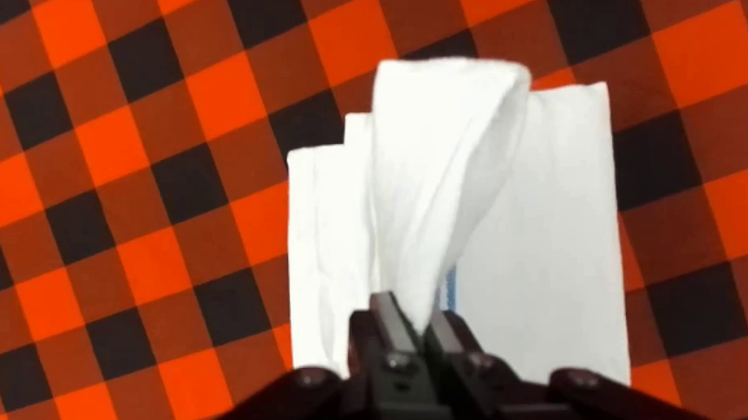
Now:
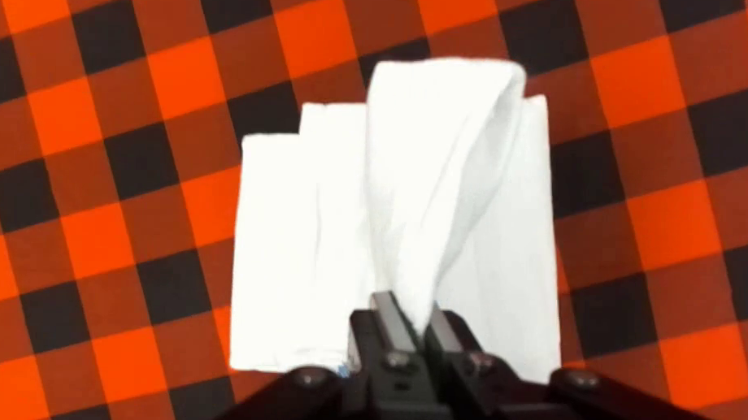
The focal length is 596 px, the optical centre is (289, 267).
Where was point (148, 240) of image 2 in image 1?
[202, 263]
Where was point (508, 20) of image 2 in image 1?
[556, 1]
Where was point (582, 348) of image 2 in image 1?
[664, 346]
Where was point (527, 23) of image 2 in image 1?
[578, 3]
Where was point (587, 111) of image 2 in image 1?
[654, 91]
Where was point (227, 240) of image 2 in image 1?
[280, 256]
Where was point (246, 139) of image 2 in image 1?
[291, 154]
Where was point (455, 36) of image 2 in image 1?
[500, 25]
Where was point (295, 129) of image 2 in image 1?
[341, 140]
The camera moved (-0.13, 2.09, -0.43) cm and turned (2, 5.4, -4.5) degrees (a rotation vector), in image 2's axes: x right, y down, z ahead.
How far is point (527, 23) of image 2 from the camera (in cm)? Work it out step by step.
Match in image 1: (578, 3)
Lens distortion: small
Corrected for the turn = (578, 3) rotated by (-2, -5.4, 4.5) degrees = (526, 58)
Shift in y = 58 − 23 = 35 px
Pixels from centre = 58 − 267 = -209 px
Depth = (focal length × move down − pixels from centre × move ahead) ÷ shift = (596 × 2.09 − (-209) × (-0.43)) ÷ 35 = (1245.64 − 89.87) ÷ 35 = 1155.77 ÷ 35 = 33.0 cm
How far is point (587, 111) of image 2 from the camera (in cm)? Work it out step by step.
Match in image 1: (654, 91)
Lens distortion: small
Corrected for the turn = (654, 91) rotated by (-2, -5.4, 4.5) degrees = (589, 147)
Shift in y = 147 − 111 = 36 px
Pixels from centre = 147 − 267 = -120 px
Depth = (focal length × move down − pixels from centre × move ahead) ÷ shift = (596 × 2.09 − (-120) × (-0.43)) ÷ 36 = (1245.64 − 51.6) ÷ 36 = 1194.04 ÷ 36 = 33.2 cm
